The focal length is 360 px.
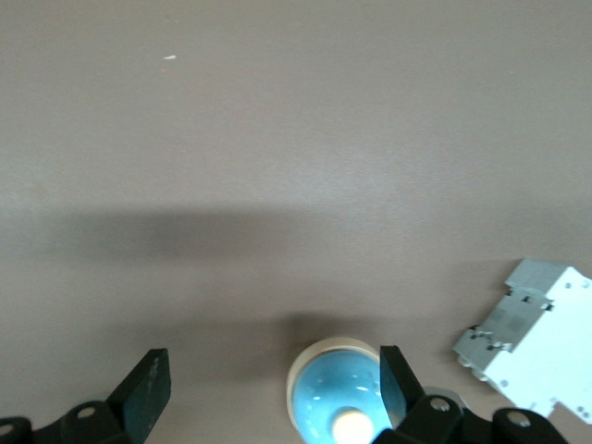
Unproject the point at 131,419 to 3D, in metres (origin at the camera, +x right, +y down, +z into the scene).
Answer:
(-0.054, 0.064, 0.115)

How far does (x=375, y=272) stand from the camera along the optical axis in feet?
0.699

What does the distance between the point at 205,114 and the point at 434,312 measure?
0.586ft

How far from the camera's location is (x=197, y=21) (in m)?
0.202

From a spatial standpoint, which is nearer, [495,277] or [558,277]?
[558,277]

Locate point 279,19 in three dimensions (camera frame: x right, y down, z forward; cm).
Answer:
(-1.1, -11.7, 20.5)

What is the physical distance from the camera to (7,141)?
19.9 cm

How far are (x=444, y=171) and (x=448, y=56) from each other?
6.8cm

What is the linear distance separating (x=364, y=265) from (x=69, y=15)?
0.720ft

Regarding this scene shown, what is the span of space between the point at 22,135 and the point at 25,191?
1.23 inches

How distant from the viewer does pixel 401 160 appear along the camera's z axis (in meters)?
0.211

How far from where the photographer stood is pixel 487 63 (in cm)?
21.2

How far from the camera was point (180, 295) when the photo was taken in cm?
20.8

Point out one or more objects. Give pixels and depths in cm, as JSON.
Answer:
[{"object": "grey-white breaker", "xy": [523, 338], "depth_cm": 18.4}]

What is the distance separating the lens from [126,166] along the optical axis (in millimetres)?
203

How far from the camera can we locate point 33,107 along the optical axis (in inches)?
7.85

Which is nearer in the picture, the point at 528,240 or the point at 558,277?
the point at 558,277
